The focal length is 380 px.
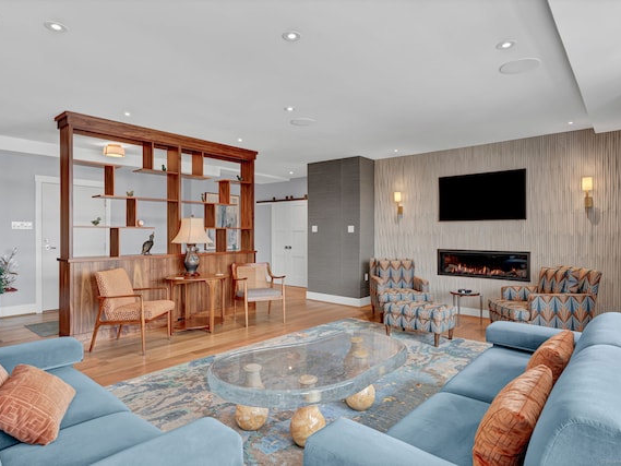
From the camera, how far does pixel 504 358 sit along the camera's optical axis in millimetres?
2374

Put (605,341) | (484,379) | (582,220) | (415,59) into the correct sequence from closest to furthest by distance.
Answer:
(605,341)
(484,379)
(415,59)
(582,220)

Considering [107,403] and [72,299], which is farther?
[72,299]

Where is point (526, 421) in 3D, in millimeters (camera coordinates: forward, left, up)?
(1166, -656, -574)

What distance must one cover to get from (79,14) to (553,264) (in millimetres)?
5696

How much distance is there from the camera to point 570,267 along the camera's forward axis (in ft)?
15.5

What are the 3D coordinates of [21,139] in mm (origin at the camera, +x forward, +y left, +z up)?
(5373, 4073, 1322)

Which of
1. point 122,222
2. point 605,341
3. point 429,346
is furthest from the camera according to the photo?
point 122,222

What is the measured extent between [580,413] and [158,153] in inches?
263

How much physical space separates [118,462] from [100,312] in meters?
3.25

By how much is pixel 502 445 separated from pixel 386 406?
5.29ft

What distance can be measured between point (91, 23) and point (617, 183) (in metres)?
5.63

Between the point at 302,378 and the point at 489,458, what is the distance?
4.17 feet

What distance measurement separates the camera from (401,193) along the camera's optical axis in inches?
259

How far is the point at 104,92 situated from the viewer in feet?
11.9

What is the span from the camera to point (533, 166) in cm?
527

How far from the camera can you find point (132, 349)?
4.05 m

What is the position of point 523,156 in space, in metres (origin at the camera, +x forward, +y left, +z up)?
(5.36, -2.97, 1.07)

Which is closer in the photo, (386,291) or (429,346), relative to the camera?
(429,346)

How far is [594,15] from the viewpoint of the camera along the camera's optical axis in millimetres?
2152

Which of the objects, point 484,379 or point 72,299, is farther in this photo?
point 72,299

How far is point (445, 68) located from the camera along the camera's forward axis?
3099 mm

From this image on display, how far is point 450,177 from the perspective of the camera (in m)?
6.03
